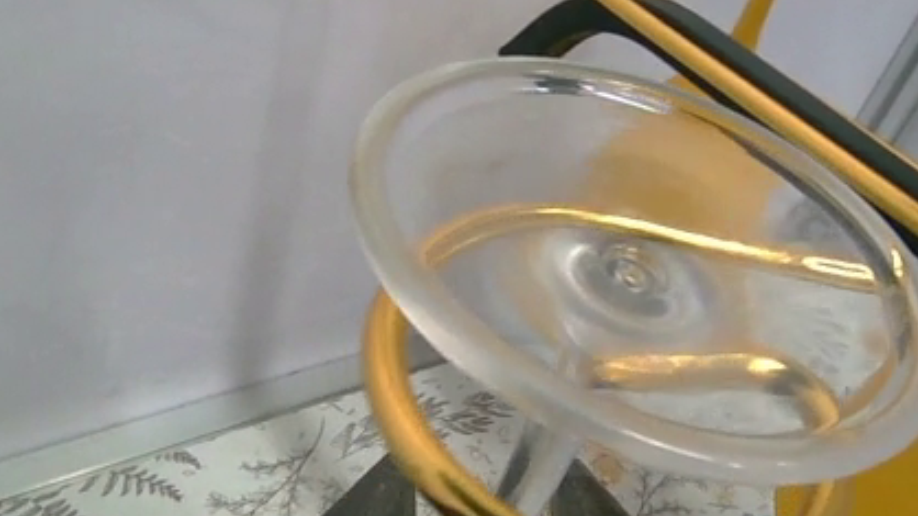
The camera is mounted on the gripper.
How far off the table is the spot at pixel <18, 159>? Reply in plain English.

The spot at pixel <18, 159> is 15.0 centimeters above the table.

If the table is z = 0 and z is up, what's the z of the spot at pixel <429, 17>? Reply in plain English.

Relative to the table, the height of the spot at pixel <429, 17> is 19.3 centimeters.

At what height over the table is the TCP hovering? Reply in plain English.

The tool tip's height over the table is 22.8 centimeters.

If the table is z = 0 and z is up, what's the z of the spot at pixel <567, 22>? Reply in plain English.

Relative to the table, the height of the spot at pixel <567, 22> is 26.0 centimeters.

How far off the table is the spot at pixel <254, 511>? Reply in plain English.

Measured up from the table, the spot at pixel <254, 511> is at 0.0 centimeters.

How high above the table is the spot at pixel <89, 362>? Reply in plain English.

Relative to the table, the height of the spot at pixel <89, 362> is 3.7 centimeters.

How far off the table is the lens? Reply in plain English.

The camera is 34.5 centimeters above the table.

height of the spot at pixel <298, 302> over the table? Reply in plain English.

Relative to the table, the height of the spot at pixel <298, 302> is 4.2 centimeters.

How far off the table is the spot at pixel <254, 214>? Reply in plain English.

Measured up from the table, the spot at pixel <254, 214> is at 10.5 centimeters.

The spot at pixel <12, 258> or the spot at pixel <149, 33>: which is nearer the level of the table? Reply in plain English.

Of the spot at pixel <12, 258> and the spot at pixel <149, 33>, the spot at pixel <12, 258> is lower.

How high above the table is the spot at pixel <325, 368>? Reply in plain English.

Measured up from the table, the spot at pixel <325, 368> is at 0.0 centimeters.

